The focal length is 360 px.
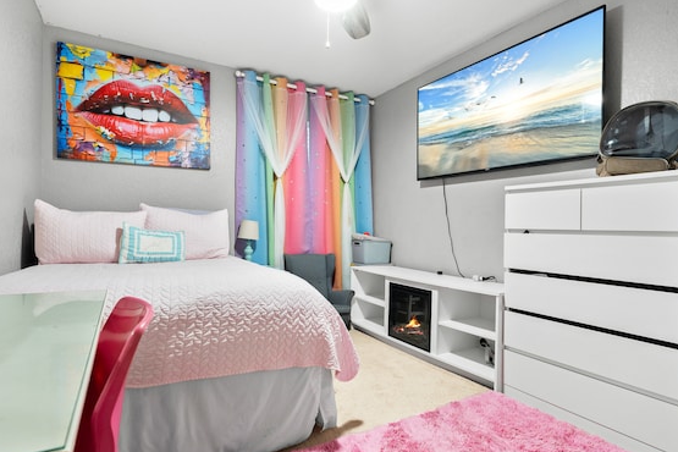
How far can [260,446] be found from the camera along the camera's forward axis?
159 cm

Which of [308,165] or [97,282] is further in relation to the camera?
[308,165]

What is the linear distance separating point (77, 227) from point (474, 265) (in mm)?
2867

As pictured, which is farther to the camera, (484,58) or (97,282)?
(484,58)

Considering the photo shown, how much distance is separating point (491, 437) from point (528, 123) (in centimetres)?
190

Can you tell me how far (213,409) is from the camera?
151cm

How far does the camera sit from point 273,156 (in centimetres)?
347

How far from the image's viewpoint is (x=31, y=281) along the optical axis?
1.62 metres

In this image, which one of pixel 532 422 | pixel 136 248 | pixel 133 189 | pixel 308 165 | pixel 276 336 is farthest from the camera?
pixel 308 165

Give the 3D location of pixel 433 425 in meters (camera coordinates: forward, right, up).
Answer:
(1.84, 0.46, -0.98)

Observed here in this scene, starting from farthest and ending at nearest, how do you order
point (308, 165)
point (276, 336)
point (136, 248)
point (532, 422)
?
point (308, 165) > point (136, 248) > point (532, 422) > point (276, 336)

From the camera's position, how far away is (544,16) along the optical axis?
2459 mm

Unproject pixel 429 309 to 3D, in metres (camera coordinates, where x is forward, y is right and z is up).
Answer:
(2.75, 0.67, -0.62)

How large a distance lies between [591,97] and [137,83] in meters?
3.28

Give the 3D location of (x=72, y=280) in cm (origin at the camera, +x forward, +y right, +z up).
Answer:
(169, -127, -26)

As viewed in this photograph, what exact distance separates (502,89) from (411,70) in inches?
42.0

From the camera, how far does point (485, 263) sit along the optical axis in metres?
2.83

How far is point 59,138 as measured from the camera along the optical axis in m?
2.70

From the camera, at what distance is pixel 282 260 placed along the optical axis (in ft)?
11.6

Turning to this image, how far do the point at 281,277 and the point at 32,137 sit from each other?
2.09m

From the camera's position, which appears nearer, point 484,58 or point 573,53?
point 573,53

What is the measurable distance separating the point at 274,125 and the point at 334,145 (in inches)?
26.3

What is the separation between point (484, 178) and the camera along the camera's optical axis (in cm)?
286
